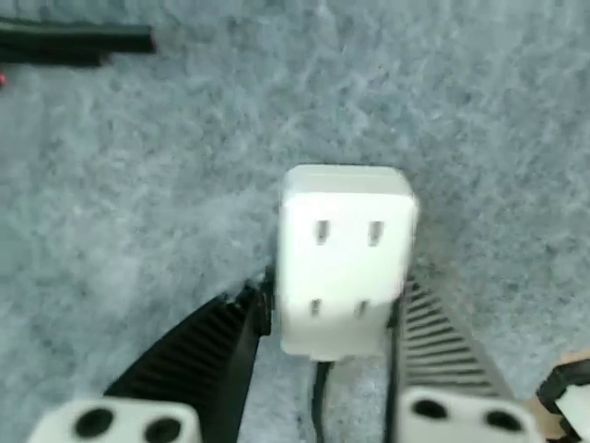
### I want to know how far the surface at [432, 222] is from the white outlet socket at pixel [346, 254].
3.2cm

### What's the range from the camera to the white outlet socket at pixel [346, 254]?
10.0cm

### what is distance of the surface at [218, 401] to the camera
8.3cm

### In this image, which is closer: the surface at [170, 54] or the surface at [580, 368]?
The surface at [170, 54]

### What distance separates the surface at [347, 203] from the camera?
9.3cm

### Estimate how far from the lens the surface at [432, 222] is.
11.8cm

